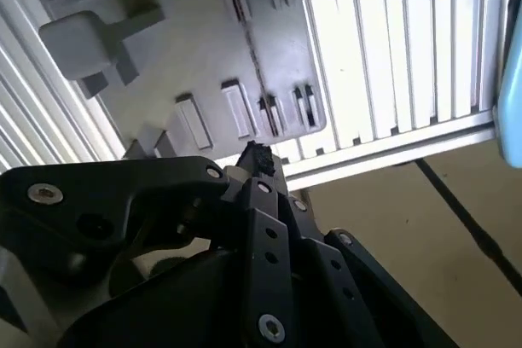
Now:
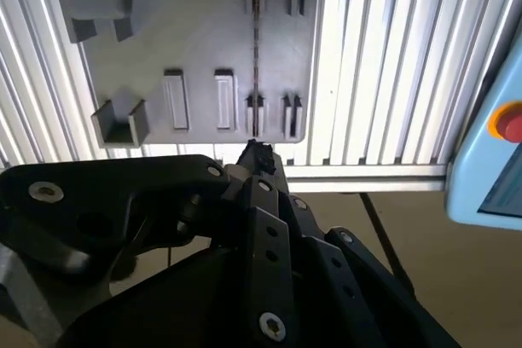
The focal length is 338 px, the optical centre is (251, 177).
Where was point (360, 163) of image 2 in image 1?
[393, 133]
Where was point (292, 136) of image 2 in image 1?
[313, 125]
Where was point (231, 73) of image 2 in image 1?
[237, 82]
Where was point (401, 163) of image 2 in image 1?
[438, 121]
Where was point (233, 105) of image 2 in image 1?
[247, 112]
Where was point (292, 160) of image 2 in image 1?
[321, 149]
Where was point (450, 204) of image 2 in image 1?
[506, 149]
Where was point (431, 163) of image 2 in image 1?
[472, 112]
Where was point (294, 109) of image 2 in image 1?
[307, 99]
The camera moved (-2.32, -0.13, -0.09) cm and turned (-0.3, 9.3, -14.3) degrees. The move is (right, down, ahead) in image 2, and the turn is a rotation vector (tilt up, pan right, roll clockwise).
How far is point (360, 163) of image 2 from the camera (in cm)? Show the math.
Match in image 1: (393, 133)
Lens distortion: small
With the camera's turn undone = (393, 133) rotated by (0.3, -9.3, 14.3) degrees = (339, 162)
Disparity in x = 339 − 360 = -21 px
Pixels from centre = 339 − 251 = 88 px
Depth = (focal length × move right − pixels from centre × move ahead) / disparity = (338 × (-2.32) − 88 × (-0.09)) / (-21) = (-784.16 − (-7.92)) / (-21) = -776.24 / (-21) = 37.0 cm
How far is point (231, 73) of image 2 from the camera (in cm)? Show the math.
Match in image 1: (237, 82)
Lens distortion: small
With the camera's turn undone = (237, 82) rotated by (0.3, -9.3, 14.3) degrees = (206, 71)
Disparity in x = 206 − 231 = -25 px
Pixels from centre = 206 − 251 = -45 px
Depth = (focal length × move right − pixels from centre × move ahead) / disparity = (338 × (-2.32) − (-45) × (-0.09)) / (-25) = (-784.16 − 4.05) / (-25) = -788.21 / (-25) = 31.5 cm
